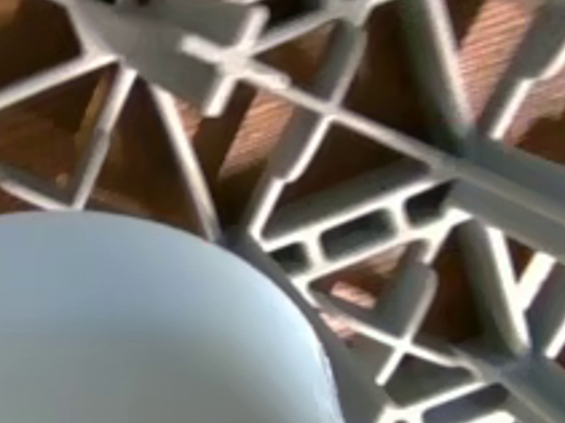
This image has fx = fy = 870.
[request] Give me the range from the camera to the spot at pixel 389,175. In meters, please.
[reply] Somewhere near 0.200 meters.
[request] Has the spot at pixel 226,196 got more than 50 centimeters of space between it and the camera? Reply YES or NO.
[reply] NO
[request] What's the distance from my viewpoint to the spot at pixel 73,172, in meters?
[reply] It's roughly 0.181 meters from the lens.
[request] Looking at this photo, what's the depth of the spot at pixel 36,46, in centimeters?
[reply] That's 17.2 centimeters.
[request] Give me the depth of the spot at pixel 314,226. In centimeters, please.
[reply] Approximately 19.1 centimeters.
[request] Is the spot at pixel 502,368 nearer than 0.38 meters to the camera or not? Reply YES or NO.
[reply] YES
